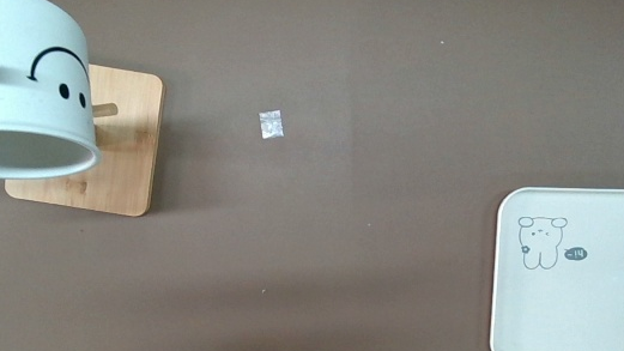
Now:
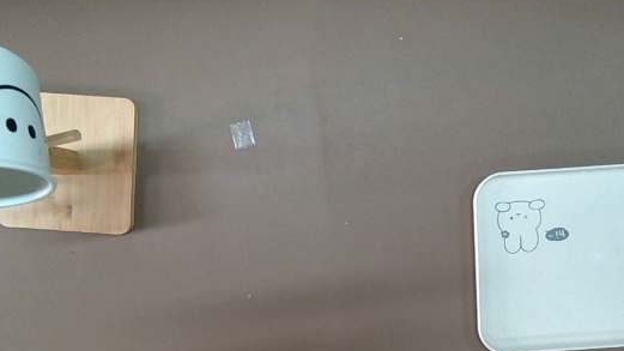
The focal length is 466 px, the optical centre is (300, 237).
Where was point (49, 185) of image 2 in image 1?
[93, 158]
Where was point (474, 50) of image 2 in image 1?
[513, 62]
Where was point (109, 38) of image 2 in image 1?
[141, 10]
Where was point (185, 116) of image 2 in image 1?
[213, 100]
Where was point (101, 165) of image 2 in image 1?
[121, 143]
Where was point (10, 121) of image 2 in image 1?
[63, 87]
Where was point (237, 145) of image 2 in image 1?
[265, 135]
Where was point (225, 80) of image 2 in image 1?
[259, 67]
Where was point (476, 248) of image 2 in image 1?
[495, 261]
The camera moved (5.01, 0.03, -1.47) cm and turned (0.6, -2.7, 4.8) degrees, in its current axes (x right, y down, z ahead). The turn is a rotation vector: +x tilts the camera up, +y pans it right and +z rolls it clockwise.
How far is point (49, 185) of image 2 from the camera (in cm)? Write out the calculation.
Match in image 1: (93, 158)
Lens distortion: small
With the camera's turn undone = (93, 158) rotated by (-0.6, 2.7, -4.8) degrees = (114, 181)
Disparity in x = 114 - 49 = 65 px
Pixels from centre = 114 - 300 = -186 px
Depth = (focal length · move right - pixels from centre · move ahead) / disparity = (466 · 5.01 - (-186) · (-1.47)) / 65 = (2334.66 - 273.42) / 65 = 2061.24 / 65 = 31.7 cm
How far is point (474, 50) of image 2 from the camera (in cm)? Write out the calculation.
Match in image 1: (513, 62)
Lens distortion: small
With the camera's turn undone = (513, 62) rotated by (-0.6, 2.7, -4.8) degrees = (524, 45)
Disparity in x = 524 - 474 = 50 px
Pixels from centre = 524 - 300 = 224 px
Depth = (focal length · move right - pixels from centre · move ahead) / disparity = (466 · 5.01 - 224 · (-1.47)) / 50 = (2334.66 - (-329.28)) / 50 = 2663.94 / 50 = 53.3 cm
